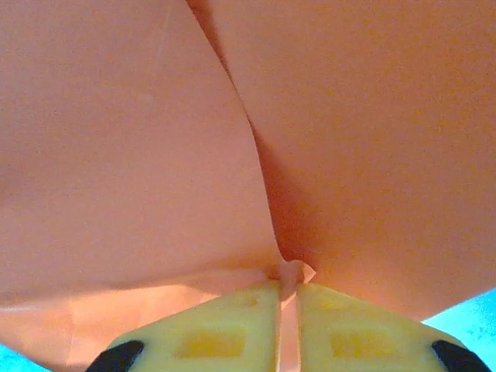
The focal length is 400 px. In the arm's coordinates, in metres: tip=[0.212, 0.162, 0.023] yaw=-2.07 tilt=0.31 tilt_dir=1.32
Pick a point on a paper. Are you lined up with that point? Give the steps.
Paper: pixel (419, 104)
Spot straight below the gripper: (299, 275)
Offset right in the picture ≈ 0.022 m
Offset up in the picture ≈ 0.047 m
Picture right, in the arm's axes = (cos(yaw), sin(yaw)) = (cos(-2.07), sin(-2.07)) = (-0.479, -0.878)
Picture up, in the arm's axes = (-sin(yaw), cos(yaw)) = (0.878, -0.479)
Move = offset right × picture right + offset up × picture up = 0.022 × (-0.479, -0.878) + 0.047 × (0.878, -0.479) = (0.031, -0.042) m
New position = tip + move = (0.212, 0.162) + (0.031, -0.042) = (0.243, 0.120) m
Distance to move = √(0.031² + (-0.042)²) = 0.052 m
Lined up (within 0.02 m)? 0.052 ≥ 0.02, so no
